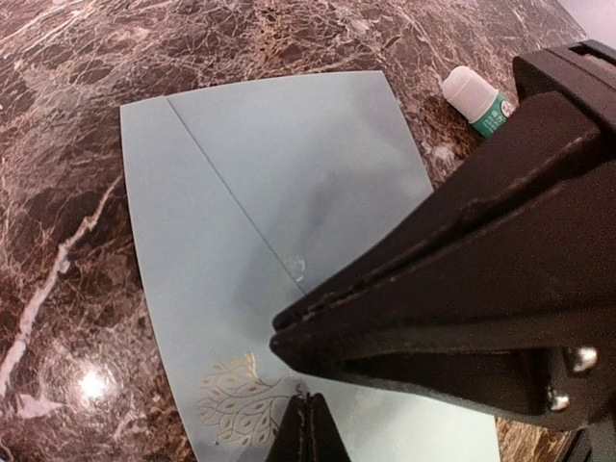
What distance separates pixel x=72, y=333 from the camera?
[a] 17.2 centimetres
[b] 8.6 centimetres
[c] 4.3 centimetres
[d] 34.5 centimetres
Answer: [b]
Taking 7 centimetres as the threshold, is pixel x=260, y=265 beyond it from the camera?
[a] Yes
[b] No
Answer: [a]
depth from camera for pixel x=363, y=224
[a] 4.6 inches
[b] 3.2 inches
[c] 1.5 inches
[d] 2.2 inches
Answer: [a]
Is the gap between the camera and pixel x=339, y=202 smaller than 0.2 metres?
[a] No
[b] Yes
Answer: [b]
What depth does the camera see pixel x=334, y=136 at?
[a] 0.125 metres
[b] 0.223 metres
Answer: [a]
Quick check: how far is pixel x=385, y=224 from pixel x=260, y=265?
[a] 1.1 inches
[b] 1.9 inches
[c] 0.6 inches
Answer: [b]
